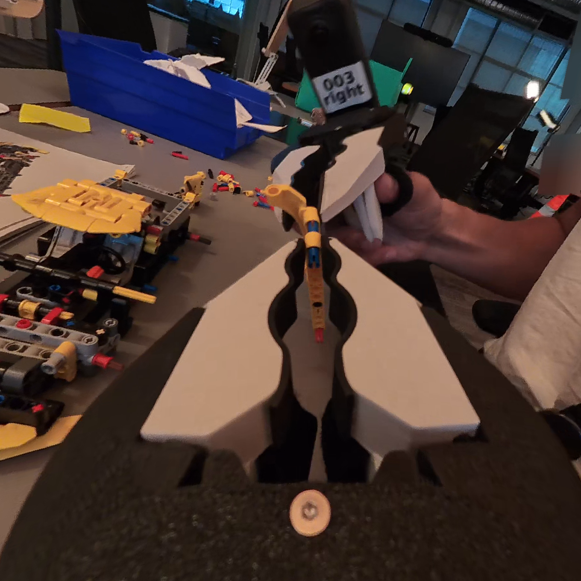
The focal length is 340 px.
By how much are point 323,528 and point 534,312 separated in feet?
1.067

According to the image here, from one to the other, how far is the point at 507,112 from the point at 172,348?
4.546 ft

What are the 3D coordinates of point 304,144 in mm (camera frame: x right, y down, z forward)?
(12, -111, 253)

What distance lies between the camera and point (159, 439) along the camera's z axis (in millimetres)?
67

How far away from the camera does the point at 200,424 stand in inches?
2.70

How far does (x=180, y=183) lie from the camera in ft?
1.498

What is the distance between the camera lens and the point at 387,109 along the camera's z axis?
23.2 cm

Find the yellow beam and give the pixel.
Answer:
(314,285)

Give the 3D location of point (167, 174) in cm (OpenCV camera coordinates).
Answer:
(-16.2, -15.8, 46.7)

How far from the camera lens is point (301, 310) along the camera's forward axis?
308mm

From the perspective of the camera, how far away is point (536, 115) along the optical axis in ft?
12.886

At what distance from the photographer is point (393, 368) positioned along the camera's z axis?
0.252 feet

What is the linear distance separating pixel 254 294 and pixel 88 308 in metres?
0.171

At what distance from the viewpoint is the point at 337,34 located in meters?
0.221

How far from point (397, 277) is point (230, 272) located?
181 millimetres
